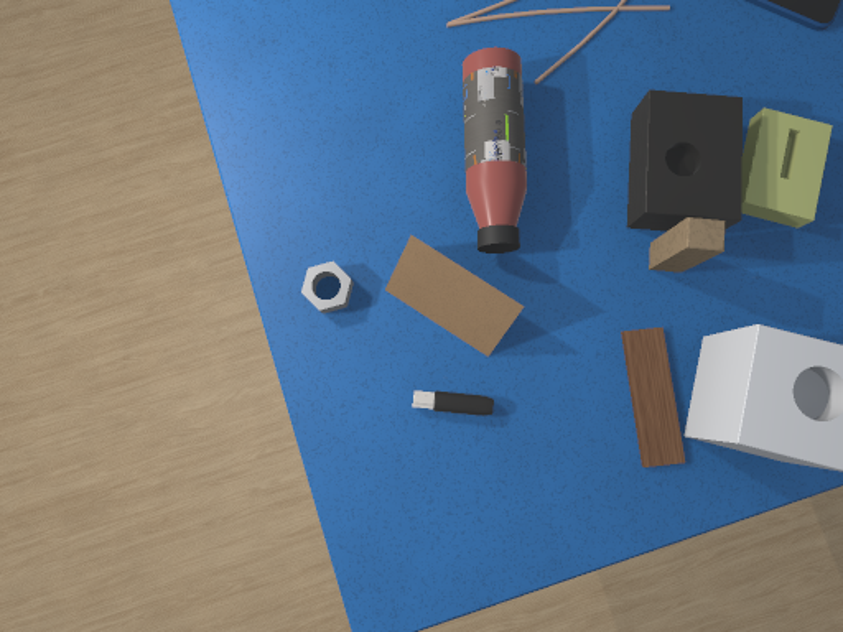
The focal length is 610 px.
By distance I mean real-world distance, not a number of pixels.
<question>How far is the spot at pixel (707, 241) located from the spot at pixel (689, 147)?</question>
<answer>3.3 in</answer>
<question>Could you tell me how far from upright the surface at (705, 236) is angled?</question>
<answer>90°</answer>
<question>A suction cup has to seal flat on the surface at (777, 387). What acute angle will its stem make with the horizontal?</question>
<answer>90°</answer>
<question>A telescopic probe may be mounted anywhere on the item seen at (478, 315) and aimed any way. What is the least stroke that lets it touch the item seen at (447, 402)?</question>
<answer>1.1 in</answer>
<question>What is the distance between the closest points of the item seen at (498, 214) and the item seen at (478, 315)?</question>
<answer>0.8 in</answer>
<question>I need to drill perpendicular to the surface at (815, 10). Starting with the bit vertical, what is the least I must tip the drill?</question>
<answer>1°</answer>
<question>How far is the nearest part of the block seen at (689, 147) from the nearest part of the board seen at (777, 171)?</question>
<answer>0.4 in</answer>
